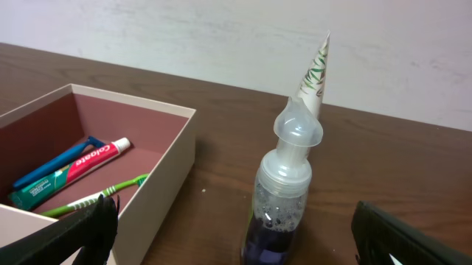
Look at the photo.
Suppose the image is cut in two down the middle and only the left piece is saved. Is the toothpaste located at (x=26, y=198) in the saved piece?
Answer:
Yes
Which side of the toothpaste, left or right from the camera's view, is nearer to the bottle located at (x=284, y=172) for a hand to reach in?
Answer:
Right
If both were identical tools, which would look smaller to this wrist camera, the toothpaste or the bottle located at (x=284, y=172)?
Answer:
The toothpaste
